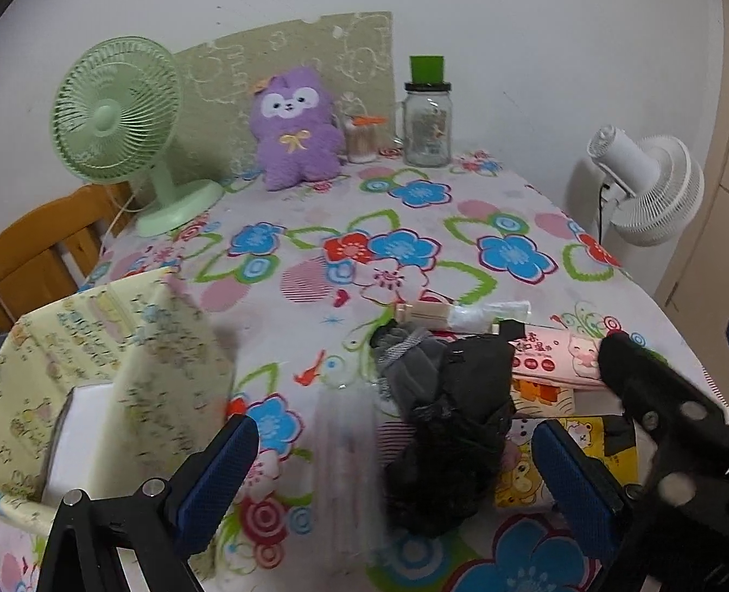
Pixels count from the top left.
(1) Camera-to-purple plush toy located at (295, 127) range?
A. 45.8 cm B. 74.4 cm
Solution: A
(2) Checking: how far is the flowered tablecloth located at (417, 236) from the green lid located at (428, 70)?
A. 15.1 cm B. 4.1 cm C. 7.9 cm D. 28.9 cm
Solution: D
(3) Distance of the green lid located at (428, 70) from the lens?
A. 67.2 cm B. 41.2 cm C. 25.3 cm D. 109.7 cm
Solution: B
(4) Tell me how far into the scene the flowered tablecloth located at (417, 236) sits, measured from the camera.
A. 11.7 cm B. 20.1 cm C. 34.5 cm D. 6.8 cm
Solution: C
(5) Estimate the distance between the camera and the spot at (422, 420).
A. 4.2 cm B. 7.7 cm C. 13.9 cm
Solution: C
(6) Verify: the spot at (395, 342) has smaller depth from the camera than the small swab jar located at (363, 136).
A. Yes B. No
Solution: A
